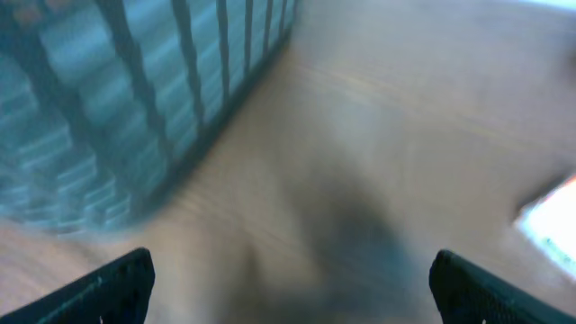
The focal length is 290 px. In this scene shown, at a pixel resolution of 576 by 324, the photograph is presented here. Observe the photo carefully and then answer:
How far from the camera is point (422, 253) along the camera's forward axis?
21.6cm

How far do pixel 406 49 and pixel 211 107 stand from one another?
280 millimetres

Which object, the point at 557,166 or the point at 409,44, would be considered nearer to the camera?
the point at 557,166

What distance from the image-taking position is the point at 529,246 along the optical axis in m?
0.221

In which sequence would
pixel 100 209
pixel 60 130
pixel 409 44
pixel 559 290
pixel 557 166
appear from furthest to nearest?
pixel 409 44 > pixel 557 166 > pixel 559 290 > pixel 100 209 > pixel 60 130

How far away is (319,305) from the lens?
192 mm

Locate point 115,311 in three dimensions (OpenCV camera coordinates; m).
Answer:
(-0.049, 0.042, 0.082)

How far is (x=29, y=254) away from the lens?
0.204 meters

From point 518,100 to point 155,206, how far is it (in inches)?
15.12

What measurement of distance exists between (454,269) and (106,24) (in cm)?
14.2

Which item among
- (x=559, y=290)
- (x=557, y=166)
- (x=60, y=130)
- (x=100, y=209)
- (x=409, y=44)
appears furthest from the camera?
(x=409, y=44)

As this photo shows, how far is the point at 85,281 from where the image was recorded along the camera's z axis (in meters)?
0.072

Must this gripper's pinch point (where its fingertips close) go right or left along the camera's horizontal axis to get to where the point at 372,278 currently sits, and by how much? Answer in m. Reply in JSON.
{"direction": "right", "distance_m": 0.058}

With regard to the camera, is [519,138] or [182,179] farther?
[519,138]

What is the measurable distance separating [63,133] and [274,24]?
0.703ft

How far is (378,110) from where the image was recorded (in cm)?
30.5

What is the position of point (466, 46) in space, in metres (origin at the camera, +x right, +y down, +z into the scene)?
(0.233, -0.154, 0.383)

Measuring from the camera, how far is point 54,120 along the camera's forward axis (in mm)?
104

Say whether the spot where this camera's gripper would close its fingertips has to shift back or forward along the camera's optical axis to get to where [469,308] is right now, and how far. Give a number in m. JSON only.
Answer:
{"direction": "back", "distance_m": 0.018}

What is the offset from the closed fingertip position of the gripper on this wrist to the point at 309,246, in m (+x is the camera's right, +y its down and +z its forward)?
(0.015, 0.028, 0.121)

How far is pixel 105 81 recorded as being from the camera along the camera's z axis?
0.382 ft

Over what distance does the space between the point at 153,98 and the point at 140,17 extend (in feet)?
0.134

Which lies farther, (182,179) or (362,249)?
(182,179)

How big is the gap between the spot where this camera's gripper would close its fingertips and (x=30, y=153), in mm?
101

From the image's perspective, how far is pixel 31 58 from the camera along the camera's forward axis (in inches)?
3.44

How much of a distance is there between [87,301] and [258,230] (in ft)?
0.510

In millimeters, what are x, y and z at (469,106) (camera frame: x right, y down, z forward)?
(194, -61, 314)
